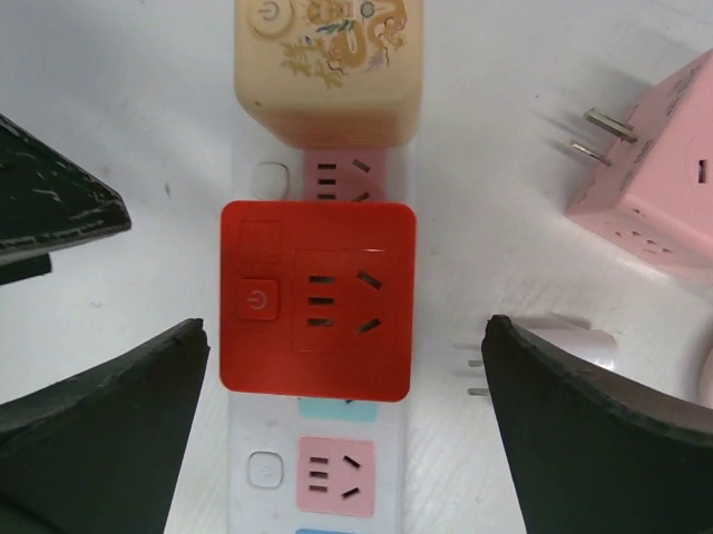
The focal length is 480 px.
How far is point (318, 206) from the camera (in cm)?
14.0
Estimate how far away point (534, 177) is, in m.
0.216
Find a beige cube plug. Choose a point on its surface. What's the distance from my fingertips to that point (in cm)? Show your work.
Where the fingertips would meet: at (344, 322), depth ≈ 14.9 cm
Beige cube plug: at (329, 52), depth ≈ 13.8 cm
Forward = object depth − fingertip depth = 13.8 − 14.9 = -1.1 cm
Right of the fingertips ≈ -0.4 cm
Down from the fingertips ≈ -7.8 cm
Straight-line distance = √(forward² + right² + down²) = √((-1.1)² + (-0.4)² + (-7.8)²) = 7.9 cm
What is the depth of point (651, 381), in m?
0.214
